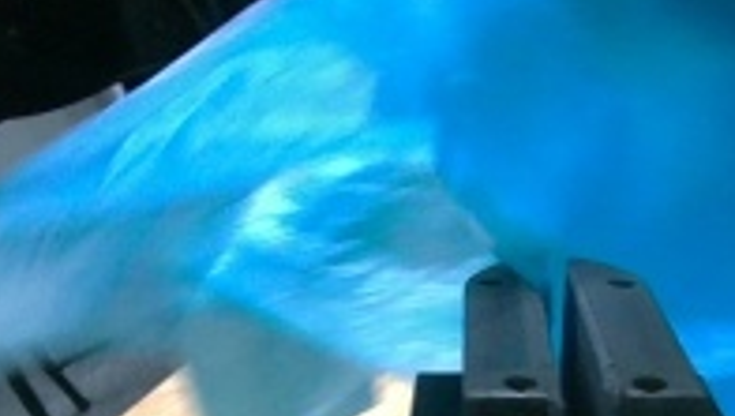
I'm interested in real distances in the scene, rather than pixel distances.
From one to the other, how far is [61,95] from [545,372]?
41.72 inches

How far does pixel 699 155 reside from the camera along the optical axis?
0.145 meters

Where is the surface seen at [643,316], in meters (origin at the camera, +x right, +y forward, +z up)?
(0.031, 0.087, -0.012)

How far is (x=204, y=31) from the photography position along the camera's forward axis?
3.398 feet

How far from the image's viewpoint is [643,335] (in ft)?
0.273

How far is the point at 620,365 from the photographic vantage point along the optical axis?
0.077 meters

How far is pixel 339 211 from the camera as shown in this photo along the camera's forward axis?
0.443 ft

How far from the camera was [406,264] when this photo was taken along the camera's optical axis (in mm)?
133

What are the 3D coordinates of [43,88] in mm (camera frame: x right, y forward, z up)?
(-377, 1039, 137)

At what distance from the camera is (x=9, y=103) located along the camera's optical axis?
3.382 ft

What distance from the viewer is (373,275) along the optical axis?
0.436 ft

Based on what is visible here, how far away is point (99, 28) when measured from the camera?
101.9cm

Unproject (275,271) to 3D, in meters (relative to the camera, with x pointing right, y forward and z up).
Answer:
(-0.014, 0.134, -0.011)
